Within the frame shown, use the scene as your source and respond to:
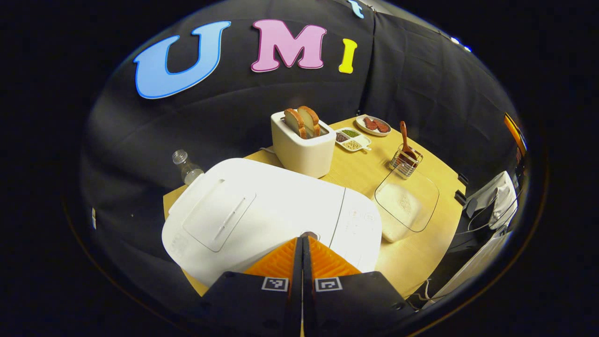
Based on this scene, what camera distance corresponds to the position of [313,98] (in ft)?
2.185

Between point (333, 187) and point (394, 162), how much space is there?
41.9 centimetres

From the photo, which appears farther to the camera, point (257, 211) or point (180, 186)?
point (180, 186)

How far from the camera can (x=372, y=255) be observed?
12.8cm

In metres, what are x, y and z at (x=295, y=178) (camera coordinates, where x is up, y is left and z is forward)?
(-0.011, 0.007, 0.213)

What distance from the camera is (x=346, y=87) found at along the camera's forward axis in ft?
2.482

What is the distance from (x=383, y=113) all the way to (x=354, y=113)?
0.226m

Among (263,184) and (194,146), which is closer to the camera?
(263,184)

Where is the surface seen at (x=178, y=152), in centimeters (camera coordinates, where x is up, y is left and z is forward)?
(5.6, 31.1, 28.7)

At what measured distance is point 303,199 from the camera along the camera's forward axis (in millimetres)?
186

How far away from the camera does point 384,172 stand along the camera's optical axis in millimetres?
488

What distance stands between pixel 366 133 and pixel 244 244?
2.469 ft

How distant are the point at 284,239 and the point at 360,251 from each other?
0.275ft

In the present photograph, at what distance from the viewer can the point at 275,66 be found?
16.85 inches

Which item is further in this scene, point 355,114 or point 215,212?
point 355,114

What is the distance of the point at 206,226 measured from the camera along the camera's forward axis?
145mm

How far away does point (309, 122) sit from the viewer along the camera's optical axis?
1.197ft

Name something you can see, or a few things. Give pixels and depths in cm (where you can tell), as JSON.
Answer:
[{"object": "button", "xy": [309, 233], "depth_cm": 14.6}, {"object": "wire chopstick holder", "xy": [405, 163]}]
